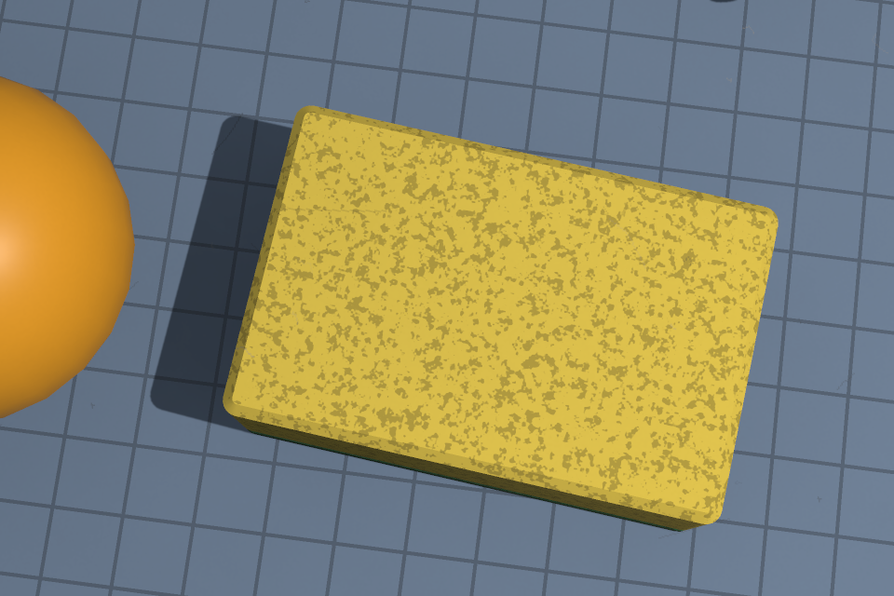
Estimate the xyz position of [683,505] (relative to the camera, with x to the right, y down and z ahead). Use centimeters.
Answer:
(4.3, 3.8, 29.5)

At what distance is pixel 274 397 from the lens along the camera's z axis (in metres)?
0.298

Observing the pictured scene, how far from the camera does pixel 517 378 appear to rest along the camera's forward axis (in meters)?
0.299

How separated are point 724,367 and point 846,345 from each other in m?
0.050

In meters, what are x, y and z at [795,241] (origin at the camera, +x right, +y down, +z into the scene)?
(0.074, -0.012, 0.342)

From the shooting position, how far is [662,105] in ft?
1.140

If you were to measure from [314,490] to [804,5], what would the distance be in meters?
0.150

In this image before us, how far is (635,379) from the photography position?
0.981 feet

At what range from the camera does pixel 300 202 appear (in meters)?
0.305

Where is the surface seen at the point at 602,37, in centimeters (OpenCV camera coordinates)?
(3.4, -5.7, 35.0)

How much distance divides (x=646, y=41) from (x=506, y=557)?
0.115 metres

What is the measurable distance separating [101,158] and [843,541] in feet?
0.551

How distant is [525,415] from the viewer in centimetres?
29.8

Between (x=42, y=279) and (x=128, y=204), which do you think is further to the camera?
(x=128, y=204)

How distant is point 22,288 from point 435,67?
109mm

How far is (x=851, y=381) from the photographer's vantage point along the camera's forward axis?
33.7 cm

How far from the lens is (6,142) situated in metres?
0.285

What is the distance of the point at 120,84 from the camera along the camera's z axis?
347 mm

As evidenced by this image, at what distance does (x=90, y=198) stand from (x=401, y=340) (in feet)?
0.206
